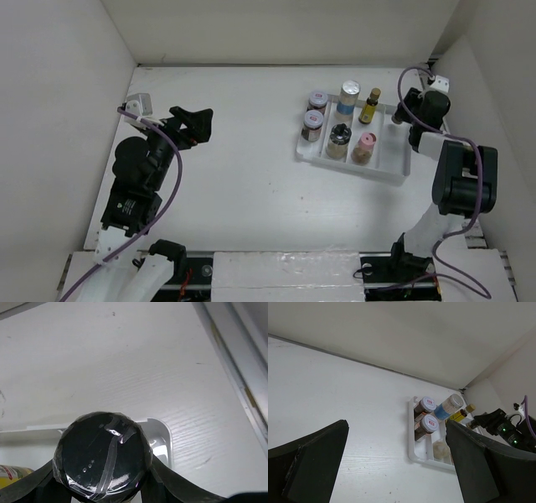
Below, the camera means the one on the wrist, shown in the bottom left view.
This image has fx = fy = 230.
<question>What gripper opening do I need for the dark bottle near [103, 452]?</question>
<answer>4.2 cm</answer>
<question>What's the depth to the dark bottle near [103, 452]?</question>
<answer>9.9 cm</answer>
